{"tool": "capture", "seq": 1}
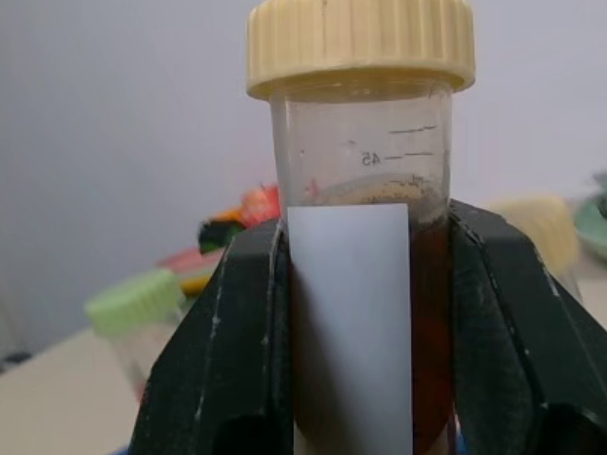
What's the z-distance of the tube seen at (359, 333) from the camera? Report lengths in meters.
Roughly 0.08m.
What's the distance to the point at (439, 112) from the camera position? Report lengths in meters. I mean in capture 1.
Roughly 0.08m.
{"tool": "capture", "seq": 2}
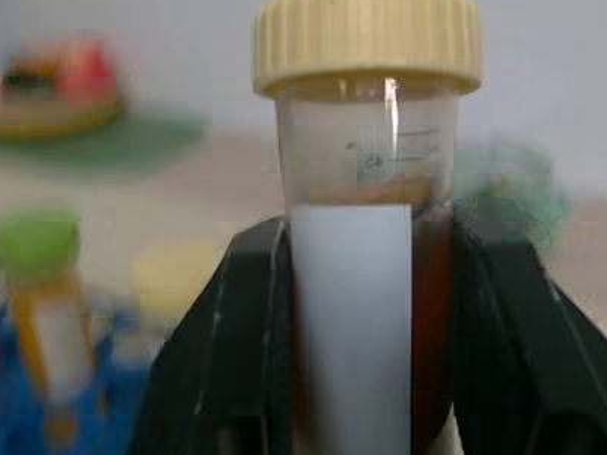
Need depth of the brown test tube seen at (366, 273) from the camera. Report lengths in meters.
Roughly 0.08m.
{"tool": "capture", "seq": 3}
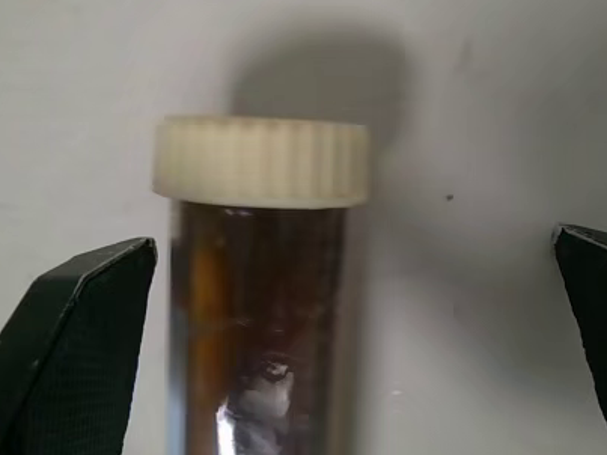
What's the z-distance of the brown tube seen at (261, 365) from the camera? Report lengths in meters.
Roughly 0.09m.
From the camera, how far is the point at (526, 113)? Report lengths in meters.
Roughly 0.10m.
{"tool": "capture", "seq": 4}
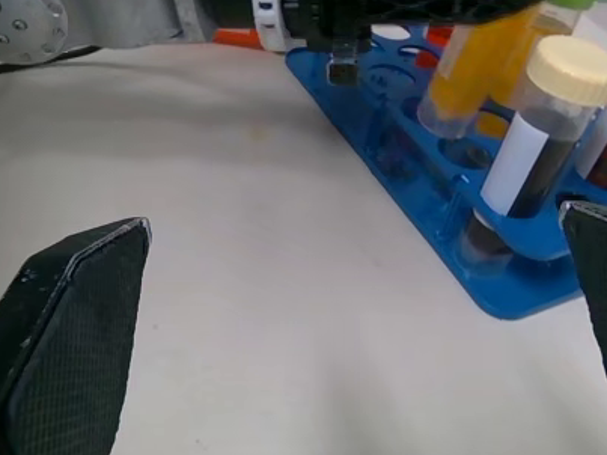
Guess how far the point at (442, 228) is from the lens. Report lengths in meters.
Roughly 0.29m.
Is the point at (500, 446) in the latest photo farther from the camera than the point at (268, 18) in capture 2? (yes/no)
Yes.
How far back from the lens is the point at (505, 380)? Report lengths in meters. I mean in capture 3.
Roughly 0.10m.
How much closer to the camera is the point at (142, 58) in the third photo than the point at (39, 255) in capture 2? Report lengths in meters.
0.12m.
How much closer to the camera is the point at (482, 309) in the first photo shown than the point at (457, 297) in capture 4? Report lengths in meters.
0.21m.
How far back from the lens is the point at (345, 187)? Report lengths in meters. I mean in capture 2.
Roughly 0.08m.
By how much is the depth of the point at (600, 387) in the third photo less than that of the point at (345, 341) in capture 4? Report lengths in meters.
0.17m.
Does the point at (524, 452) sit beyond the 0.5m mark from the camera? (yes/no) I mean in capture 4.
No.
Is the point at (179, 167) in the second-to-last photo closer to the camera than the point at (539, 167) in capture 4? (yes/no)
Yes.
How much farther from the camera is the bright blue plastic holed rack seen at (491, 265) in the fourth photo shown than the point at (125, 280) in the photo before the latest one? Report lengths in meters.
0.19m.
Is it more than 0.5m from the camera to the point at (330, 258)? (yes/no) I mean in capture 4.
No.
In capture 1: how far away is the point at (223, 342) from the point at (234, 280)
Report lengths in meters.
Roughly 0.01m.
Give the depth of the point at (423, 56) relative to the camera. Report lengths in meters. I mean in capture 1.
Roughly 0.07m.
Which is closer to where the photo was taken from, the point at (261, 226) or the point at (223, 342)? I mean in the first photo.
The point at (223, 342).
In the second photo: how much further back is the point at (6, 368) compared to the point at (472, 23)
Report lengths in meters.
Roughly 0.21m.
